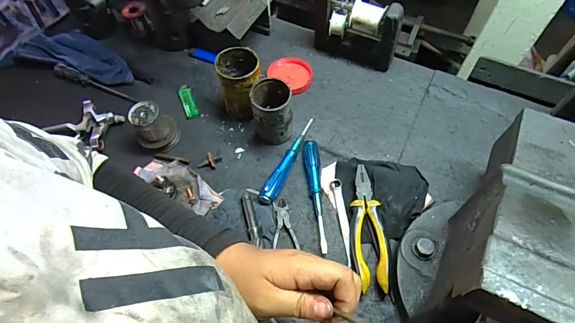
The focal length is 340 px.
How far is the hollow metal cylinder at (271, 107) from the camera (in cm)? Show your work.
Edges: (269, 77), (273, 144)
True size across the view ≈ 11.7 cm
Size in pixels = sqrt((273 - 269)^2 + (144 - 77)^2) = 67 px
Depth = focal length * true size / size in pixels = 340 * 11.7 / 67 = 59.4 cm
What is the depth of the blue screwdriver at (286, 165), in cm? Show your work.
Edges: (314, 118), (259, 201)
True size across the view ≈ 17.5 cm
Size in pixels = sqrt((314 - 259)^2 + (201 - 118)^2) = 100 px
Depth = focal length * true size / size in pixels = 340 * 17.5 / 100 = 59.5 cm
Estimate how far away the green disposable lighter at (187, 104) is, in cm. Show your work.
Edges: (182, 87), (194, 117)
True size across the view ≈ 6.4 cm
Size in pixels = sqrt((194 - 182)^2 + (117 - 87)^2) = 32 px
Depth = focal length * true size / size in pixels = 340 * 6.4 / 32 = 68.0 cm
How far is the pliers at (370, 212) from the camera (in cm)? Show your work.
Edges: (362, 164), (382, 292)
True size across the view ≈ 19.9 cm
Size in pixels = sqrt((382 - 362)^2 + (292 - 164)^2) = 130 px
Depth = focal length * true size / size in pixels = 340 * 19.9 / 130 = 52.0 cm
